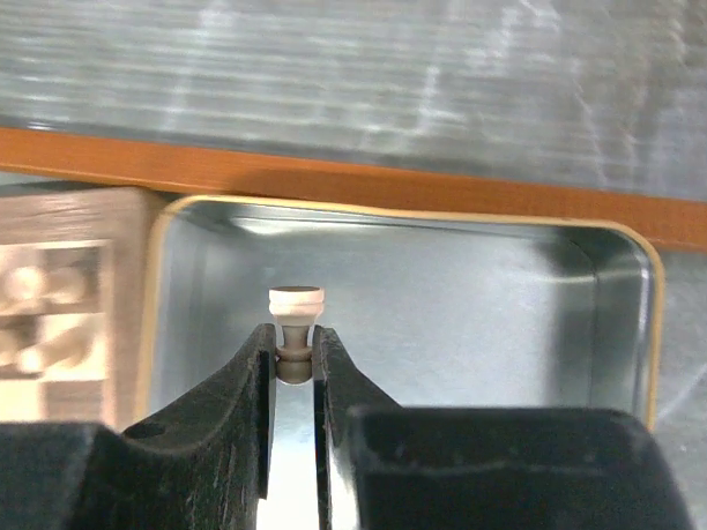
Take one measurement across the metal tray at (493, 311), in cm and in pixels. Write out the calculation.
Real span ~ 18.4 cm
Edge pixels: (146, 304), (659, 315)
Span in pixels = sqrt((659 - 146)**2 + (315 - 304)**2) = 513 px
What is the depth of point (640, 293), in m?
0.180
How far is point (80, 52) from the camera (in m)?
0.260
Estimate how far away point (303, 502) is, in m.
0.233
